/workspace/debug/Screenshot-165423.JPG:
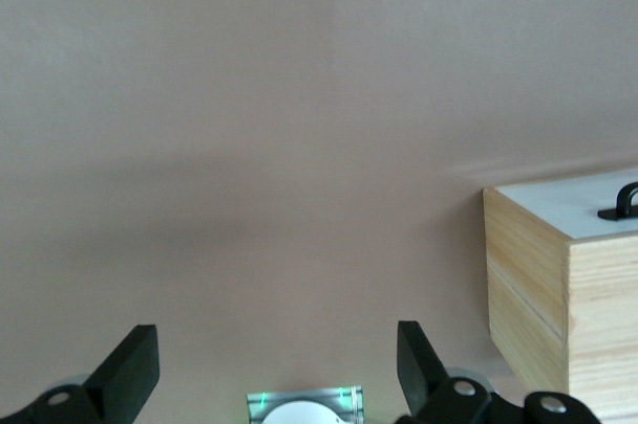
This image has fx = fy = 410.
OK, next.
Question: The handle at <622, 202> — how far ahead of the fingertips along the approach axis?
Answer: 26.2 cm.

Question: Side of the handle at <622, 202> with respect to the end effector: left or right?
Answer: Right.

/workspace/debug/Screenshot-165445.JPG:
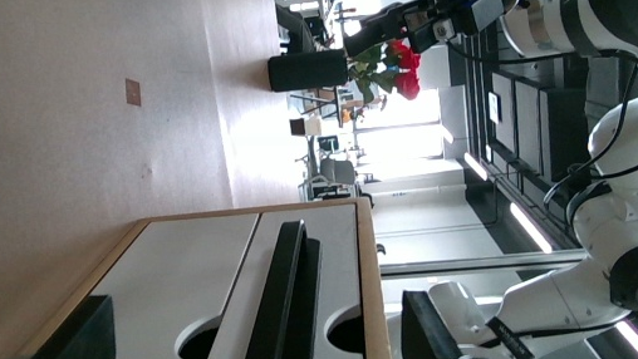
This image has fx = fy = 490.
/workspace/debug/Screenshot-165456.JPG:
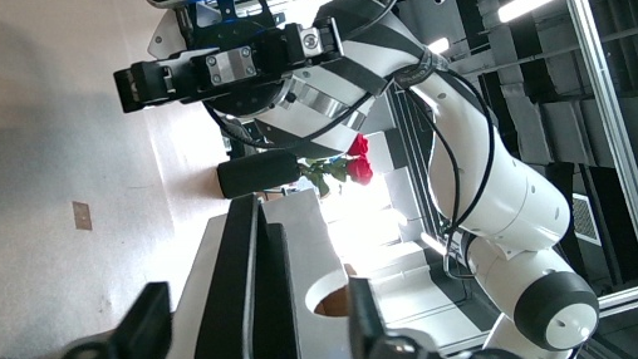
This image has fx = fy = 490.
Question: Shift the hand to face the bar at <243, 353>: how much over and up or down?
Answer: 0.4 cm to the left, then 0.7 cm down.

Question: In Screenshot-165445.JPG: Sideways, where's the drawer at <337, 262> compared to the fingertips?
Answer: 4.0 cm to the right.

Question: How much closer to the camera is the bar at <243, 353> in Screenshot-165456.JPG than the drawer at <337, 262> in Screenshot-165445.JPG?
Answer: 17.6 cm.

